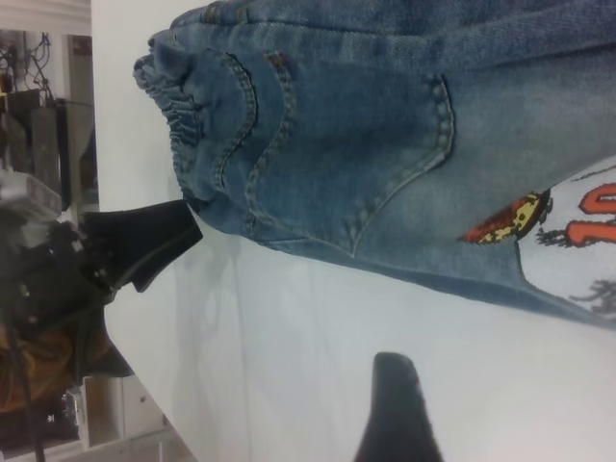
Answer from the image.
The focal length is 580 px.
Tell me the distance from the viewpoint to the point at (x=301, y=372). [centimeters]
42.5 cm
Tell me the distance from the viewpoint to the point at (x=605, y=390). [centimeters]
23.2 cm
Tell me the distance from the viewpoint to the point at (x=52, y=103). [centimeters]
158.5 cm
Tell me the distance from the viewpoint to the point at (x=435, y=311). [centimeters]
30.5 cm
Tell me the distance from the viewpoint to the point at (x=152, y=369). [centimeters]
71.8 cm
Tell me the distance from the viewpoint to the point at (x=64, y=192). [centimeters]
151.0 cm
